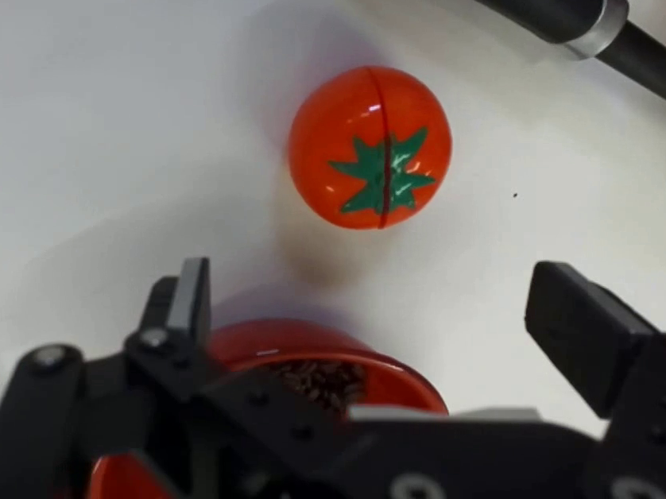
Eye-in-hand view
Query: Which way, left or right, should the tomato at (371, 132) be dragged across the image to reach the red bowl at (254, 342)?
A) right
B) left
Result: B
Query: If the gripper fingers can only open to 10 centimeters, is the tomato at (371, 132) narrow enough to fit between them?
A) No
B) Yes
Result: B
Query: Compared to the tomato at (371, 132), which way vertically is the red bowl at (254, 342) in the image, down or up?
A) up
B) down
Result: B
